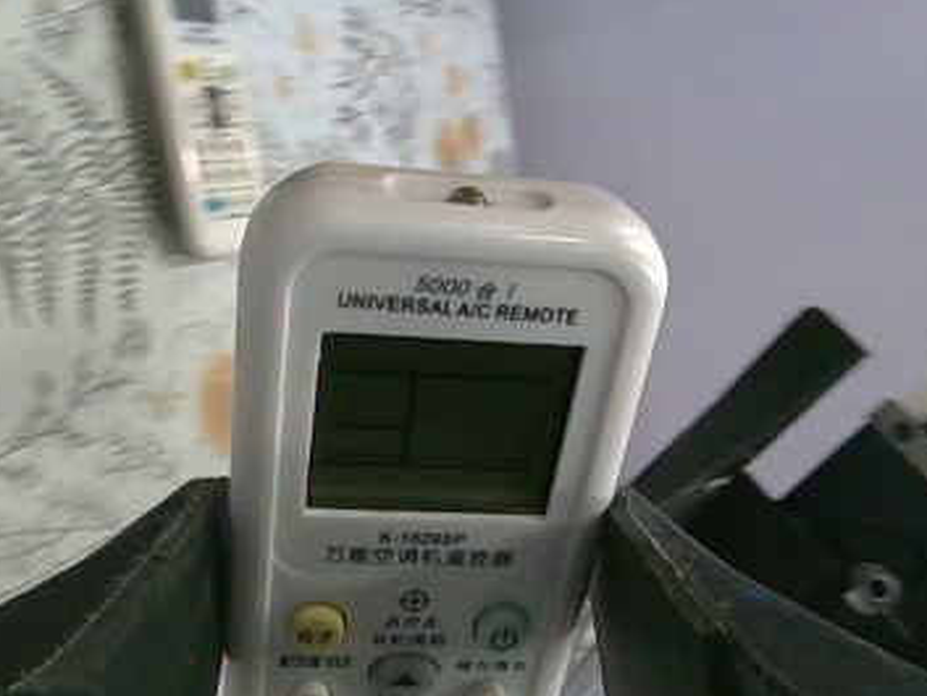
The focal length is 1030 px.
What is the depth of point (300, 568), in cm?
12.8
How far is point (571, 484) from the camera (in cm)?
12.8
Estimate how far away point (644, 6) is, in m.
0.74
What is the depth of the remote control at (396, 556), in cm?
13.4
